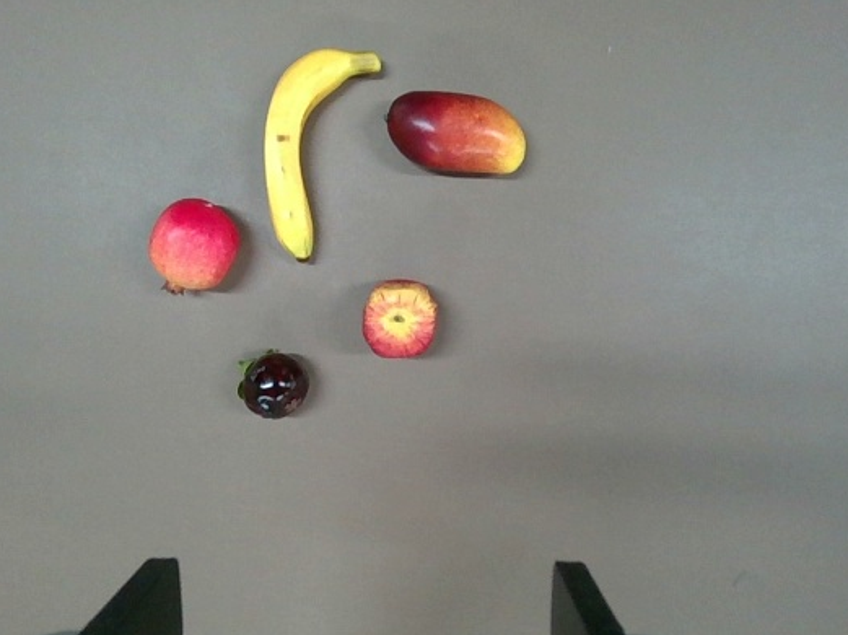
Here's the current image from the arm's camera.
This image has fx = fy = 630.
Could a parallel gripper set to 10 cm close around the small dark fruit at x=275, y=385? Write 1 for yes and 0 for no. 1
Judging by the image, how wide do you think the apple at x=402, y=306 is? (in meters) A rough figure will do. 0.06 m
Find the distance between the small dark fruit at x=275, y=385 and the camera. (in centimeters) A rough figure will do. 57 cm
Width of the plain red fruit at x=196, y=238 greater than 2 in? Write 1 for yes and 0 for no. 1
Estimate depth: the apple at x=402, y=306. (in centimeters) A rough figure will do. 54 cm
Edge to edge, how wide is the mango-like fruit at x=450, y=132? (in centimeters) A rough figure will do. 7 cm
